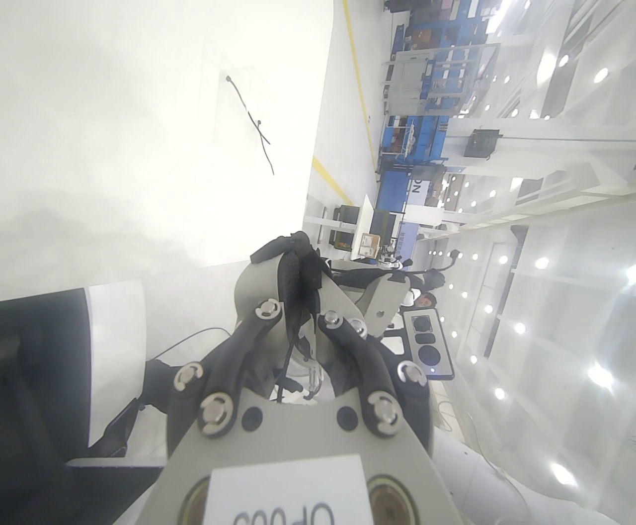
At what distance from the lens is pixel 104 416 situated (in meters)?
0.529

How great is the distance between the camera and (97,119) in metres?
0.176

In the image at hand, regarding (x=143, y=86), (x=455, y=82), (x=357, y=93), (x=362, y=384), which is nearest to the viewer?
(x=362, y=384)

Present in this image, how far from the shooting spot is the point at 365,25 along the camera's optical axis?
2.718m

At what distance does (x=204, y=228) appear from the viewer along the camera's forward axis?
11.77 inches

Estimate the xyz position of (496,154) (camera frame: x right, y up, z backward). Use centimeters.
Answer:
(391.0, 218.2, -454.1)

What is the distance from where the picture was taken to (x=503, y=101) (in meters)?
4.845

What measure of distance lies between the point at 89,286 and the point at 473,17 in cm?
710.7

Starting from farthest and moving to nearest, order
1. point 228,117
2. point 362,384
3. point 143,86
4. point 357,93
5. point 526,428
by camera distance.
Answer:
point 526,428, point 357,93, point 228,117, point 143,86, point 362,384

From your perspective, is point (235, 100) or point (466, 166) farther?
point (466, 166)

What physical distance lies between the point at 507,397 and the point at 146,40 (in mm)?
6407

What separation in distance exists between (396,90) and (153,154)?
18.895ft

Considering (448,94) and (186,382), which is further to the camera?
(448,94)

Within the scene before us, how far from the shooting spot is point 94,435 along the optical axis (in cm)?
51.4

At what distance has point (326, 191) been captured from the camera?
2766mm

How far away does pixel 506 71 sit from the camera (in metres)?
4.694

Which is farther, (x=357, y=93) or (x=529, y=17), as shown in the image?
(x=529, y=17)

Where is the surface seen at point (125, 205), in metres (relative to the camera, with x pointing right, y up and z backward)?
(-0.168, 0.052, -0.206)

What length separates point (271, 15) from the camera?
328 millimetres

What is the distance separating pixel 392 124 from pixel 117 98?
20.519ft

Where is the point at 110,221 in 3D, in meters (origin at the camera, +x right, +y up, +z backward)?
(-0.175, 0.035, -0.198)

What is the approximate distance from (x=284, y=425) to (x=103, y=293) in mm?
604

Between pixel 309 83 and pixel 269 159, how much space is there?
228mm
